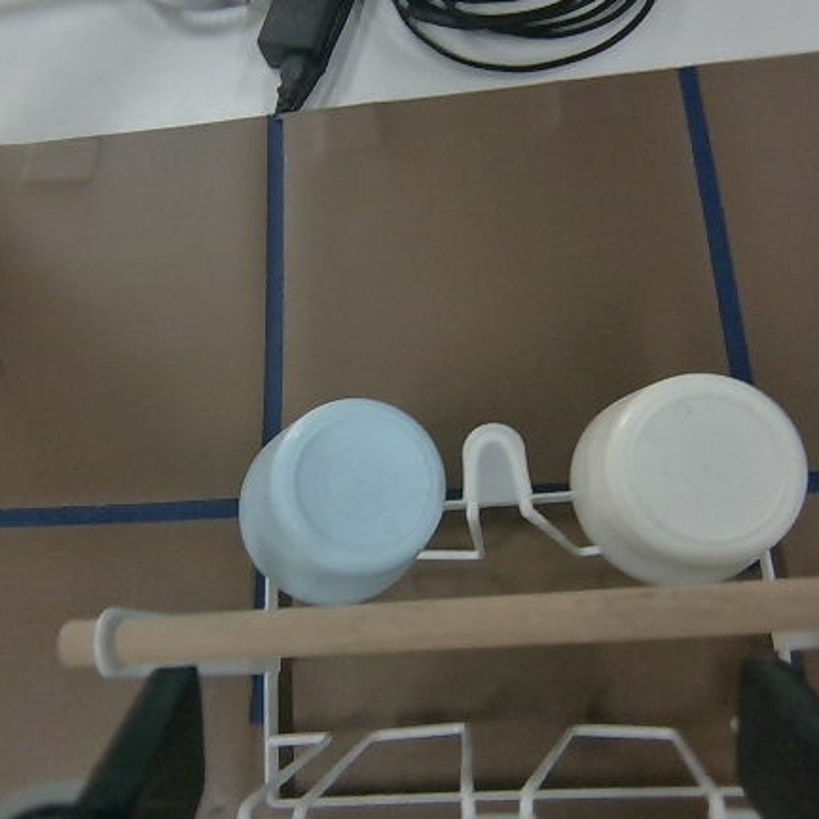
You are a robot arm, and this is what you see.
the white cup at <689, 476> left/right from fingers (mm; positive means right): 88
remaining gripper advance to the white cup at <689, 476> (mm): 149
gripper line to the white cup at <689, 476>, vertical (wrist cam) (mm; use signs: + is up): 2
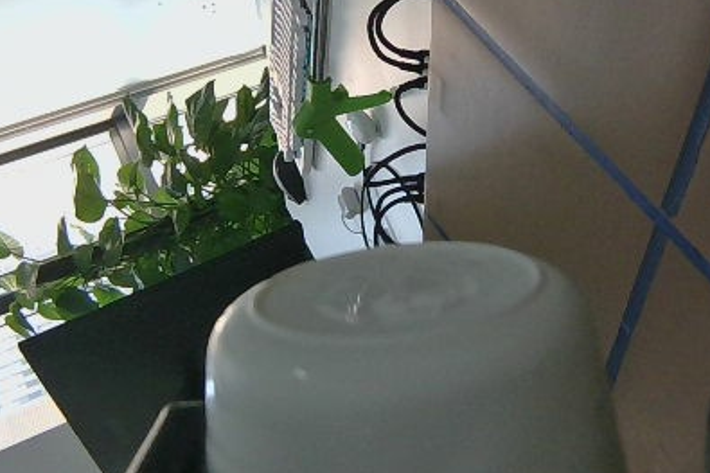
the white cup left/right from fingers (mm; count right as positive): -10
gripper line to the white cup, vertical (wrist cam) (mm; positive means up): 25
